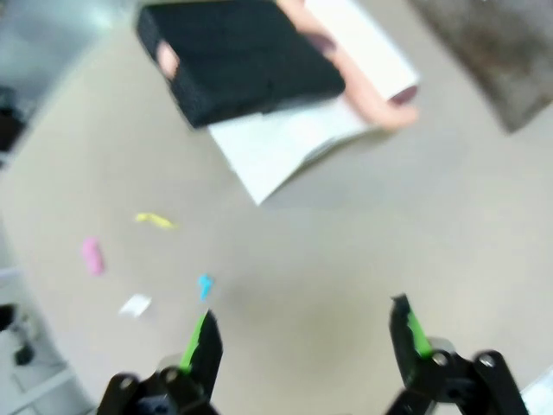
What is the Euclidean distance between the table at x=346, y=225 and the lint roller at x=359, y=44? Give it in mm. Reply in plain English. -> My estimate is 140 mm.
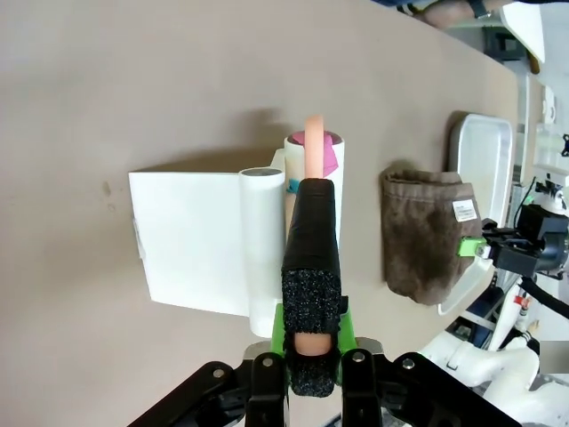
What is the Euclidean distance between the white folded stand at x=191, y=245 and point x=224, y=398? Give it in mm. Reply in plain English. -> My estimate is 137 mm.
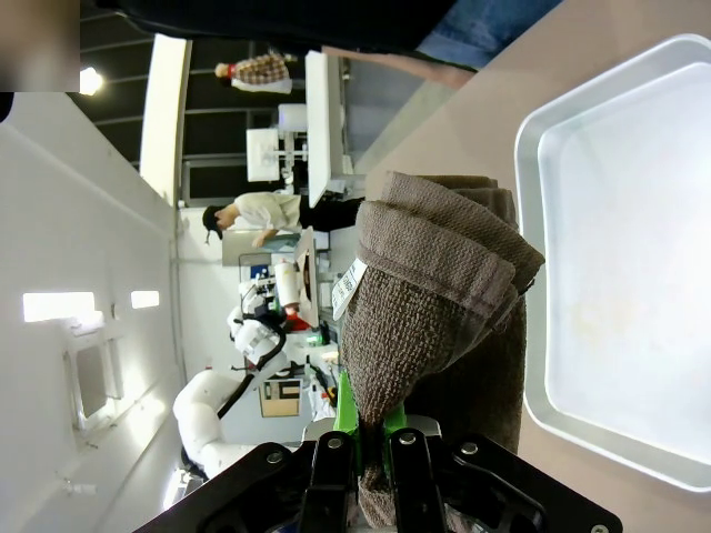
What is the Euclidean distance between point x=390, y=212 and the towel at x=440, y=299? Give it in mm. Reply in plain English. -> My estimate is 30 mm.
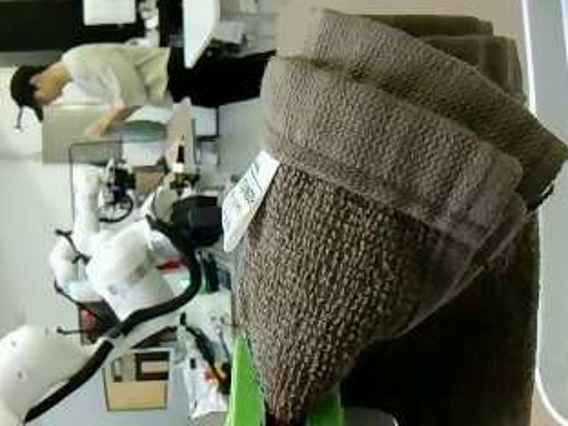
What is the Euclidean distance between the cloth at x=388, y=219 and point x=341, y=179? Give it in mm. Reply in plain English. -> My estimate is 12 mm.
